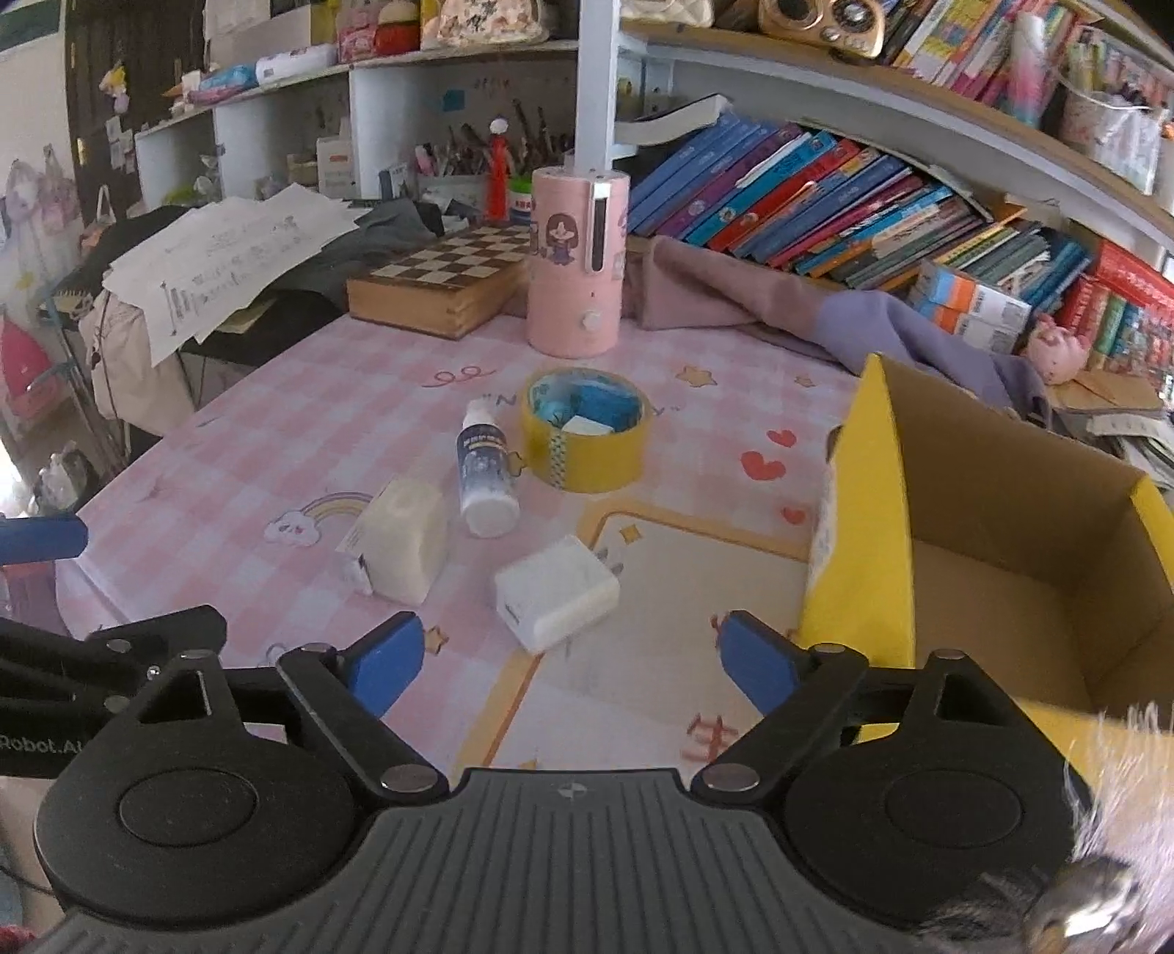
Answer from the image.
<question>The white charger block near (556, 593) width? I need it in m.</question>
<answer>0.058 metres</answer>
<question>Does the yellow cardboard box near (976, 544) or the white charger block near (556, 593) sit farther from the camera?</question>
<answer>the yellow cardboard box</answer>
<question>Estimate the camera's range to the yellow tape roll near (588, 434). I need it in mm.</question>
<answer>358 millimetres</answer>
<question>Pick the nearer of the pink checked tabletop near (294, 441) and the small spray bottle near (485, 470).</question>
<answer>the small spray bottle</answer>
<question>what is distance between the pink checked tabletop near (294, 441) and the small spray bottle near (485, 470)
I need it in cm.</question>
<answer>17.8 centimetres</answer>
